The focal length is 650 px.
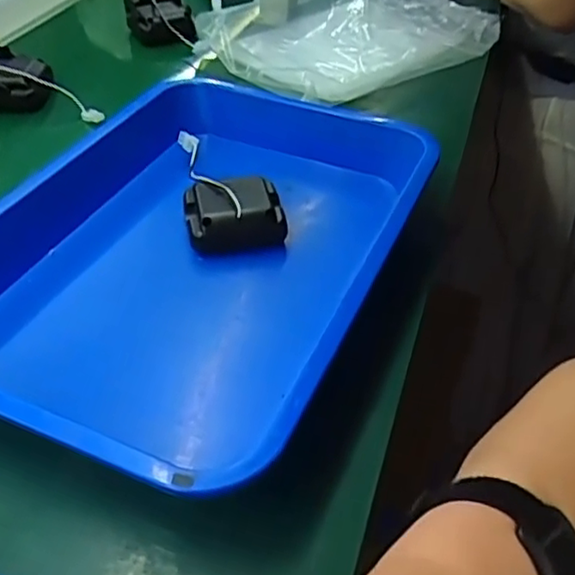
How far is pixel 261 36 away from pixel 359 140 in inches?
11.02

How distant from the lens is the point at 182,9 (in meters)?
0.785

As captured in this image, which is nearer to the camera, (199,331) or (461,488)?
(461,488)

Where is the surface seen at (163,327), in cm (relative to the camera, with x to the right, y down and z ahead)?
(-8.0, 2.6, 42.2)

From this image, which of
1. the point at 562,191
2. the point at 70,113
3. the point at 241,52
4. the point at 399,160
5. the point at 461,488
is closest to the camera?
the point at 461,488

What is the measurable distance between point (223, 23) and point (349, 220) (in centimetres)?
35.2

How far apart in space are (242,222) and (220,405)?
0.479ft

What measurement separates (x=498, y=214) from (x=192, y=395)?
0.770 m

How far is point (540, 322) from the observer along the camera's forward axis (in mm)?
1143

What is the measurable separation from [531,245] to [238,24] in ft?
1.981

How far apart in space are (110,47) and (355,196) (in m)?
0.948

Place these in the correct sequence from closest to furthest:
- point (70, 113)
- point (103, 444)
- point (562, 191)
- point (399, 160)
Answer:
point (103, 444)
point (399, 160)
point (70, 113)
point (562, 191)

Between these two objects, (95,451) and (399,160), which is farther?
(399,160)

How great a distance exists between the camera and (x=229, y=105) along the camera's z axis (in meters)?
0.587

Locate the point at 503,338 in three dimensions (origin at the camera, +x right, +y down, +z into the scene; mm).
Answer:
(392, 92, 1164)

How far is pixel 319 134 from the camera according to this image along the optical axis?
563 mm

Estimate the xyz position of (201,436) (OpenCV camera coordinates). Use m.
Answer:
(-0.048, 0.083, 0.366)

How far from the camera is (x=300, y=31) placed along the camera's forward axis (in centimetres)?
77.2

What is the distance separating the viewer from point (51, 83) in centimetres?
65.2

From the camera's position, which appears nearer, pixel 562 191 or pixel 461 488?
pixel 461 488

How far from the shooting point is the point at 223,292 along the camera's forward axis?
1.471 feet

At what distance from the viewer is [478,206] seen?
3.321ft

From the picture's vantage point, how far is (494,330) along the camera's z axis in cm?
115.8
